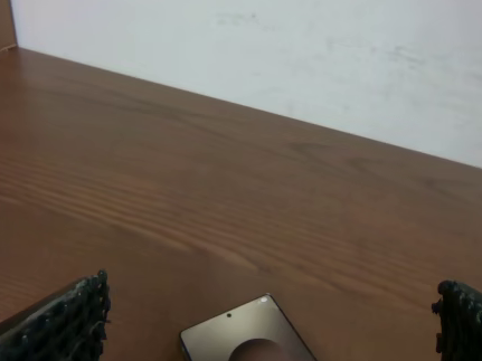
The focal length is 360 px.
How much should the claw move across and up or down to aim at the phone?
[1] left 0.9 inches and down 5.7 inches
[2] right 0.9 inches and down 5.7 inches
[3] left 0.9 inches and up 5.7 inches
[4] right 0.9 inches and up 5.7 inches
1
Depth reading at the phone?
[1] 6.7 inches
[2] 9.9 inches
2
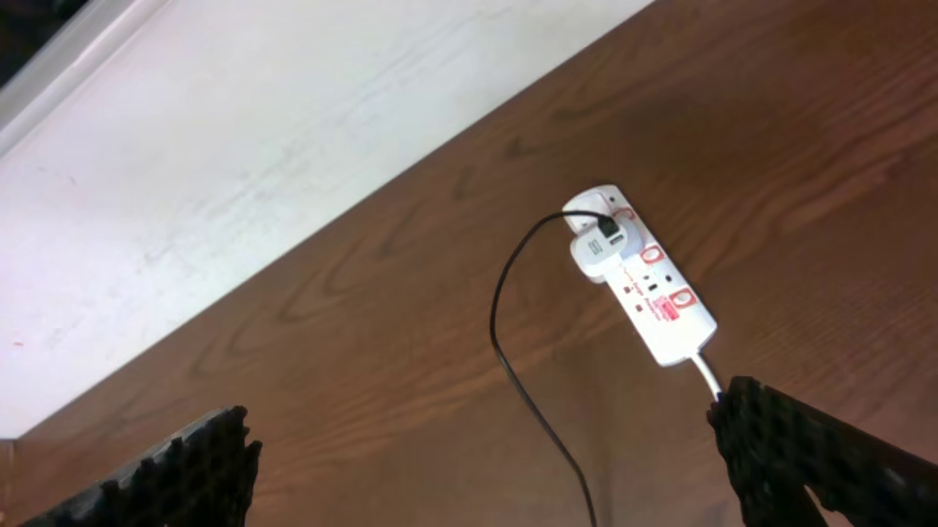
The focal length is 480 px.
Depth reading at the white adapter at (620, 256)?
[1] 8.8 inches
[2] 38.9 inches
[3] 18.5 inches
3
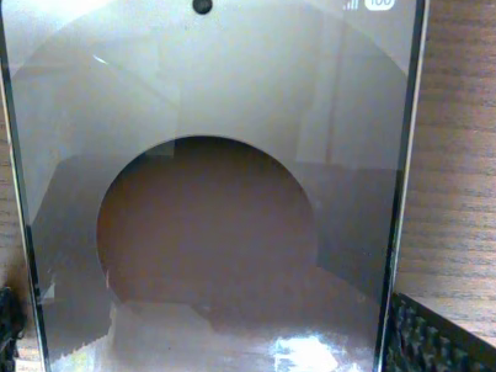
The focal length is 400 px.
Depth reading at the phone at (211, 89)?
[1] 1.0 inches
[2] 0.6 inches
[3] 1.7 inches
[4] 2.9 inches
4
